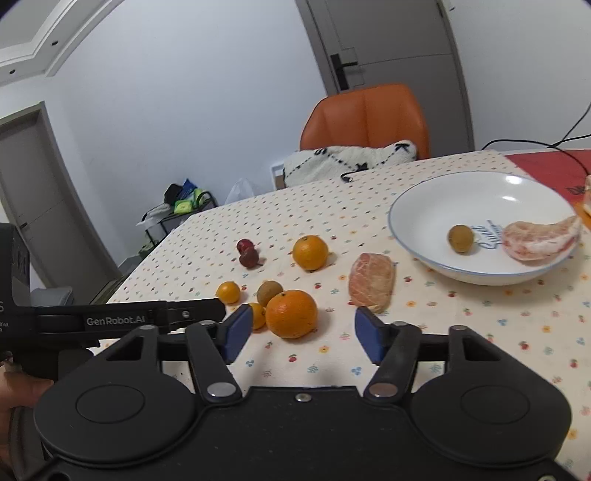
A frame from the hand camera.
> Is the white bowl at pixel 429,207 less than 40 centimetres away from where the picture was taken? True or false?
True
> distance the point at 252,157 and the brown longan at pixel 461,239
Round it. Spell it out.
One hundred seventy-eight centimetres
> between the point at 245,51 and the brown longan at pixel 461,239 which is further from camera
The point at 245,51
